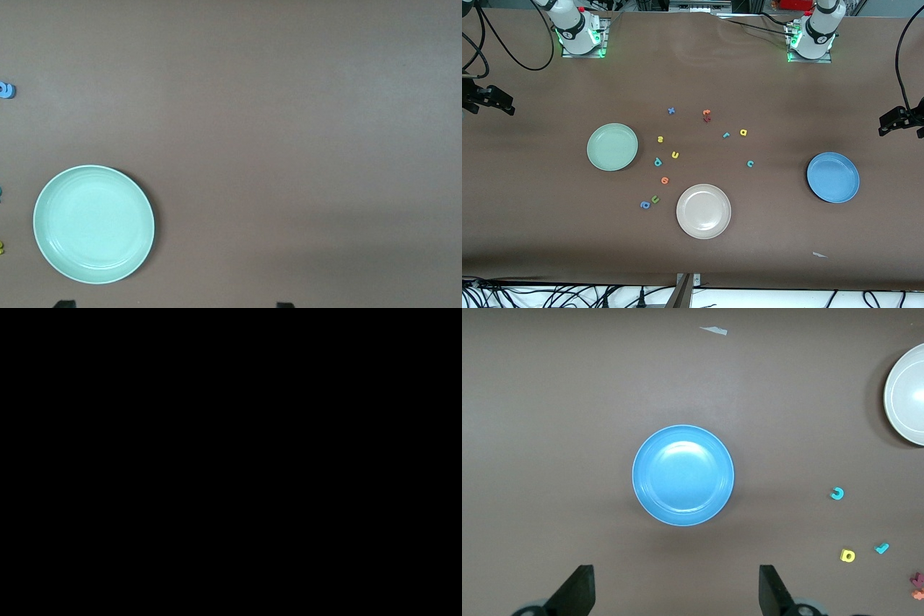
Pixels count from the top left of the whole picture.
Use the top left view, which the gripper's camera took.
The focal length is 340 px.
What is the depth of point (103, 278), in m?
0.569
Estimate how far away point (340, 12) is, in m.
0.522
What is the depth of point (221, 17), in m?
0.526
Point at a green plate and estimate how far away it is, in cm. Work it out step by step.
Position in the image: (94, 224)
Opposite edges: (33, 224), (154, 224)
Size in pixels = 154 - 33 = 121 px
Physical size ~ 19.8 cm
Distance from the camera = focal length * physical size / size in pixels = 340 * 19.8 / 121 = 55.6 cm
